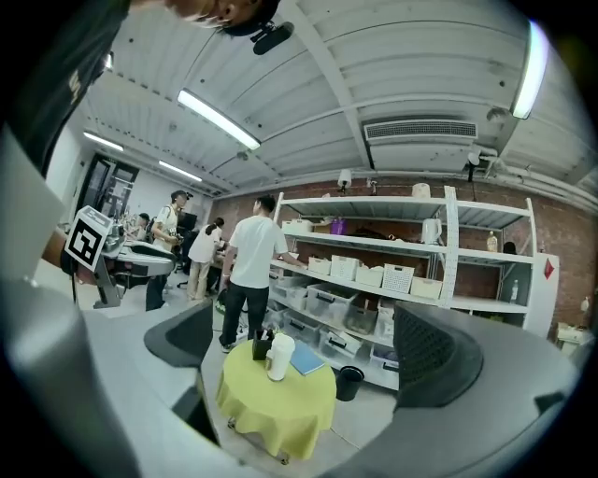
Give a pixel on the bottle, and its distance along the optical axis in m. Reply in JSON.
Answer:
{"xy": [277, 357], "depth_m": 0.438}

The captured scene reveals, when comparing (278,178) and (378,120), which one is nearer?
(378,120)

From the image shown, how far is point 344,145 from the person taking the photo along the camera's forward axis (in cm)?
189.2

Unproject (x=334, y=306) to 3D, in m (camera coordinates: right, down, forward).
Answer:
(0.313, 0.642, 1.175)

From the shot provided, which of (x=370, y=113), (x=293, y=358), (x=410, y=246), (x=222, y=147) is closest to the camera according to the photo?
(x=293, y=358)

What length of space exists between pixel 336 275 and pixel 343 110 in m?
1.743

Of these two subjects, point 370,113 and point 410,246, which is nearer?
point 410,246

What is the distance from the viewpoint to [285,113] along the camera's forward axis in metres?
1.530

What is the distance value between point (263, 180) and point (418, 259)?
3.809 meters

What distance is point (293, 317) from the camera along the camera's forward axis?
143.8 cm

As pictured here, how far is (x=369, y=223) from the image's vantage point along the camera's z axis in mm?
1817

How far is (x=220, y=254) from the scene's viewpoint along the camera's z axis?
2927 mm

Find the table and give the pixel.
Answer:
(279, 407)

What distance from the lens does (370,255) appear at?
1.729 metres

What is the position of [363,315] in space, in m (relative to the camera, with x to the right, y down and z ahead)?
(0.549, 0.687, 1.064)

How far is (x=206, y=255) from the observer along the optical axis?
2131mm

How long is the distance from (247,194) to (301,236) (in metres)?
3.029

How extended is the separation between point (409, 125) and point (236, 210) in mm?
4429

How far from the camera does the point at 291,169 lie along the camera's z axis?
2903mm
